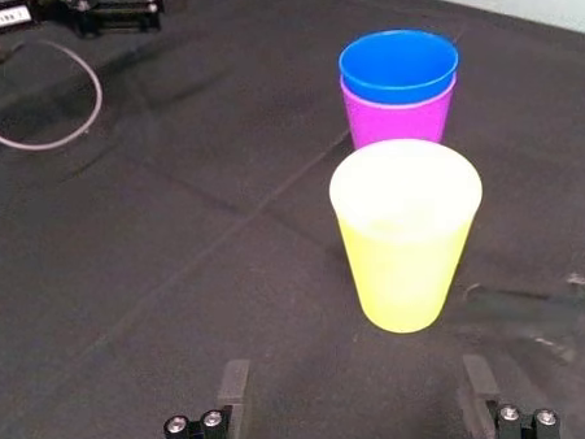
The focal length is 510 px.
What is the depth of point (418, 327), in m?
0.26
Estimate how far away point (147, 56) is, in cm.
50.6
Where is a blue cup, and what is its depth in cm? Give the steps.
Pixel: (393, 68)
Edges: (340, 67), (455, 67)
Size in pixels = 455 - 340 = 115 px
Real size ≈ 6.3 cm
Depth = focal length × real size / size in pixels = 510 × 6.3 / 115 = 27.9 cm
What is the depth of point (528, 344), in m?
0.25
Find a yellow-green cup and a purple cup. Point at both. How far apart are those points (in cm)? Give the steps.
Yellow-green cup: at (405, 195), depth ≈ 25.1 cm
Purple cup: at (376, 122), depth ≈ 27.3 cm
Gap in the image plane ≈ 4.1 cm
Depth gap = 27.3 - 25.1 = 2.2 cm
Distance = √(gap in the image plane² + depth gap²) = √(4.1² + 2.2²) = 4.7 cm
